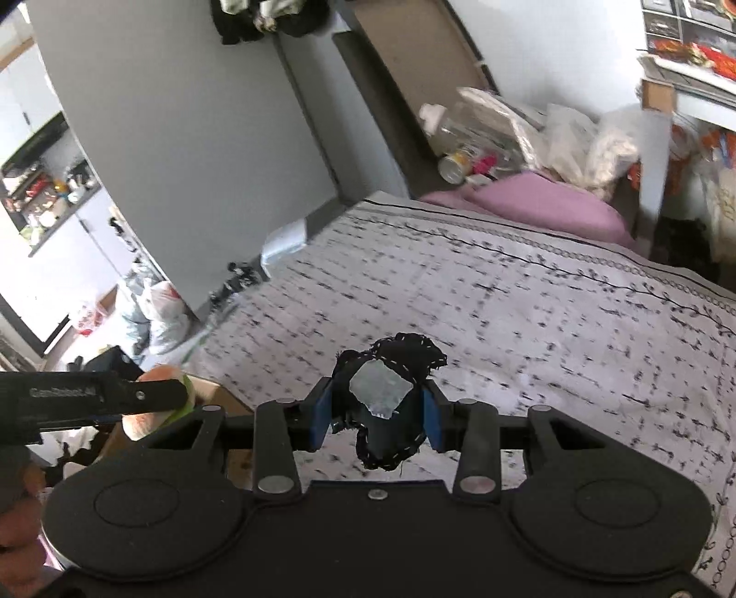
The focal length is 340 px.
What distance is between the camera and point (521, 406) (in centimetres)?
28.2

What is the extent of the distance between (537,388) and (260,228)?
139.3 cm

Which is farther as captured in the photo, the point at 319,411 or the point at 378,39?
the point at 378,39

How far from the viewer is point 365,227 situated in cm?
56.7

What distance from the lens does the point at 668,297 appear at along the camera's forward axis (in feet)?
0.904

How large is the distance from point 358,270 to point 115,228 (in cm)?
143.6

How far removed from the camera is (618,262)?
0.334 meters

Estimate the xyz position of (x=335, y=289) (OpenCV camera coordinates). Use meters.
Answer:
(-0.060, -0.021, 0.486)

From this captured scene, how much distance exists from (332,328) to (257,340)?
0.121 meters

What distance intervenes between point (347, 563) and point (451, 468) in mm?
258

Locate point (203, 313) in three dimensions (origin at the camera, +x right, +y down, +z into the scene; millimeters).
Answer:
(-756, 40, 1358)

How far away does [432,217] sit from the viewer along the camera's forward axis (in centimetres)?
52.2

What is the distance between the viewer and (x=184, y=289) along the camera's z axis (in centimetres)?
128.0

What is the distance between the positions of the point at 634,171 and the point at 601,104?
11.10 inches

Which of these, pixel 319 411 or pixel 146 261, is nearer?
pixel 319 411

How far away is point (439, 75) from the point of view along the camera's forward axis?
66.3cm

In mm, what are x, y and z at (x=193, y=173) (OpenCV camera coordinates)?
(-724, -514, 1141)

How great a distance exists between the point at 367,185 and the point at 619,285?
1.295 meters

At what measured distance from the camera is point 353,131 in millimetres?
1269

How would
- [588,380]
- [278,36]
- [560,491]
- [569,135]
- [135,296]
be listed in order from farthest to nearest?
1. [135,296]
2. [278,36]
3. [569,135]
4. [588,380]
5. [560,491]

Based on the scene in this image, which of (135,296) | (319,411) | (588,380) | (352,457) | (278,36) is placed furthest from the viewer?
(135,296)

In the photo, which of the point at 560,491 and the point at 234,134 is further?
the point at 234,134

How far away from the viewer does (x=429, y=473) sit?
0.883 ft
